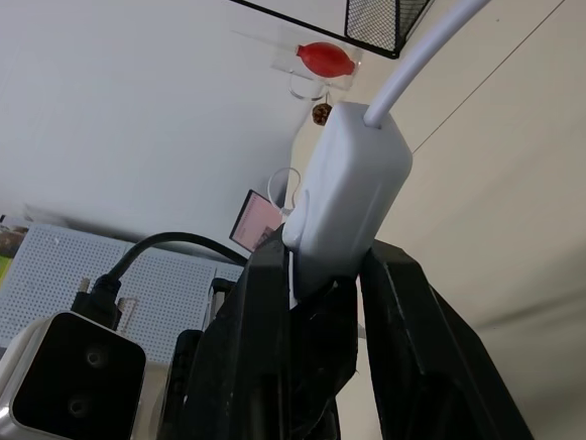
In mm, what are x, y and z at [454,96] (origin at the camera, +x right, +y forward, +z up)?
(128, 317, 98)

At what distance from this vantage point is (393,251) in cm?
8.2

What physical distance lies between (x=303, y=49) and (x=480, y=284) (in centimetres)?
44.9

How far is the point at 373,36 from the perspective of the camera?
448 mm

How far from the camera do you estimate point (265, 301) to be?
6.8 cm

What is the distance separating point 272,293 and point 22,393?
10.2cm

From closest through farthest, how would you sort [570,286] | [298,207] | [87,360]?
1. [298,207]
2. [87,360]
3. [570,286]

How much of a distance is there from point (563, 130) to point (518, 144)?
30 millimetres

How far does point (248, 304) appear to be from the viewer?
67 mm

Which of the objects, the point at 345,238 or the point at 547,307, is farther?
the point at 547,307

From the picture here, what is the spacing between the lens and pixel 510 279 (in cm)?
21.6

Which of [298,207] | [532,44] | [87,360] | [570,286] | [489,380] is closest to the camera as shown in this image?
[489,380]

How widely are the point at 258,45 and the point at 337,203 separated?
2.378 ft

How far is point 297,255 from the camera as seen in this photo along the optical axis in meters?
0.085

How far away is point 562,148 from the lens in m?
0.205

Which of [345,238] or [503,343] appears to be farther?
[503,343]

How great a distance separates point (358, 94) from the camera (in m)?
0.543

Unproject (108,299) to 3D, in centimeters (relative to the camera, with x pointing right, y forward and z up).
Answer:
(-8.4, 17.8, -3.6)

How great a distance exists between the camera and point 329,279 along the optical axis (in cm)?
8.8

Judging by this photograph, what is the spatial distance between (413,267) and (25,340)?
13.3 cm

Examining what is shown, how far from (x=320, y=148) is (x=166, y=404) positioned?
0.363 feet

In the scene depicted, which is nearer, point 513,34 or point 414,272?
point 414,272

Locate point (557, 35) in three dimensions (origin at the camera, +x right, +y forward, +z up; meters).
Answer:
(0.152, 0.230, 0.106)
